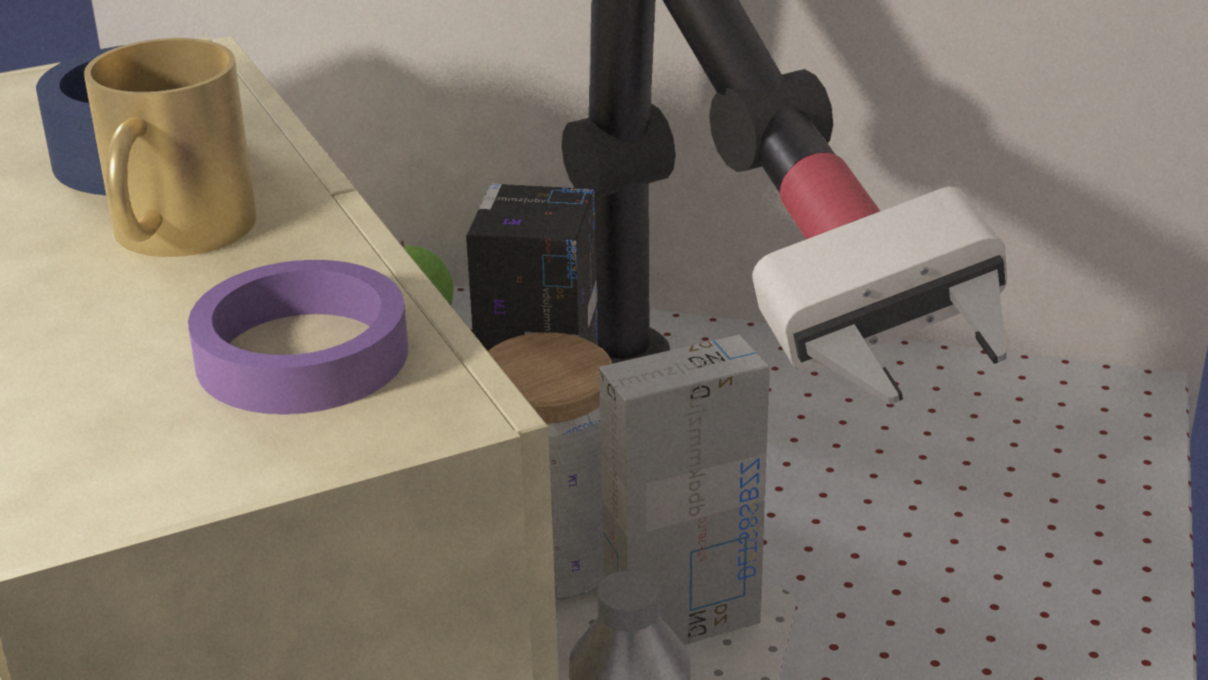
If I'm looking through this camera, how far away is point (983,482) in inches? The camera sees point (983,482) at a depth of 45.9 inches.
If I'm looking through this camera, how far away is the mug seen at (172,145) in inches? From the look of it, the mug seen at (172,145) is 33.8 inches from the camera.
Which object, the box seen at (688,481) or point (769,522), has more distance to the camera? Looking at the box seen at (688,481) and point (769,522), the one further back is point (769,522).
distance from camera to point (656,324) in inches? Looking through the camera, point (656,324) is about 53.1 inches away.
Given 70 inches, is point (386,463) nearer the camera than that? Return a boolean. True
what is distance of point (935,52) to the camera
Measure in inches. Along the camera's viewing axis, point (935,52) is 47.4 inches out.
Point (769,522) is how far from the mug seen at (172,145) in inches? Measured point to point, the mug seen at (172,145) and point (769,522) are 18.6 inches apart.
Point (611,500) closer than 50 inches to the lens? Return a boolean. True
